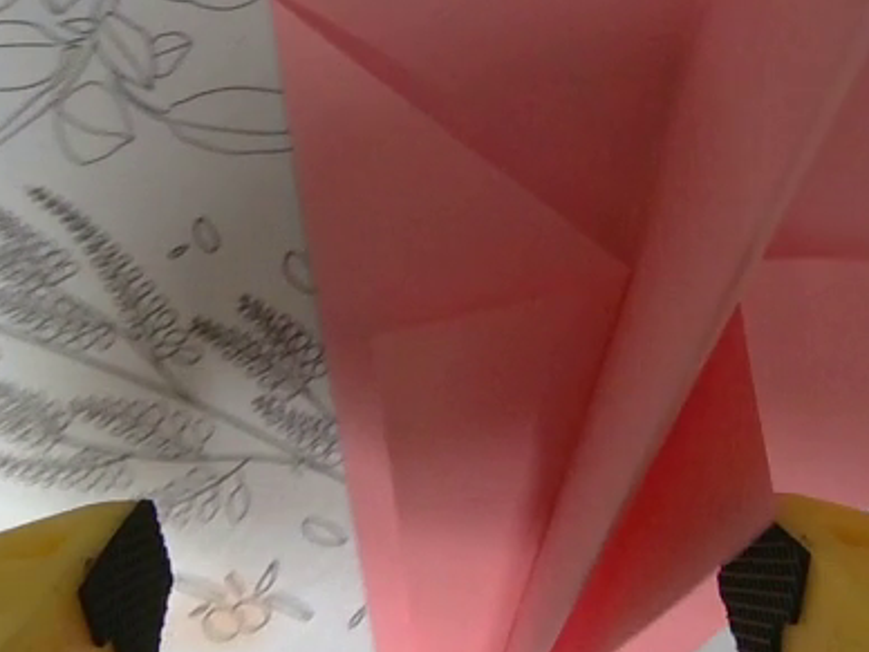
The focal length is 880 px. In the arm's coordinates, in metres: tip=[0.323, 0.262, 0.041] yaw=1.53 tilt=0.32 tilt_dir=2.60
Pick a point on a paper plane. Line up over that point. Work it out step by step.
Paper plane: pixel (655, 164)
Spot straight below the gripper: (414, 439)
Gap right in the picture ≈ 0.034 m
Gap up in the picture ≈ 0.036 m
Picture right, in the arm's axes = (cos(yaw), sin(yaw)) = (cos(1.53), sin(1.53)) = (0.041, 0.999)
Picture up, in the arm's axes = (-sin(yaw), cos(yaw)) = (-0.999, 0.041)
Move = gap right × picture right + gap up × picture up = 0.034 × (0.041, 0.999) + 0.036 × (-0.999, 0.041) = (-0.035, 0.035) m
Goal = tip + move = (0.323, 0.262) + (-0.035, 0.035) = (0.288, 0.297) m
Length of the move = √((-0.035)² + 0.035²) = 0.049 m
Already lined up (within 0.02 m)? 0.049 ≥ 0.02, so no
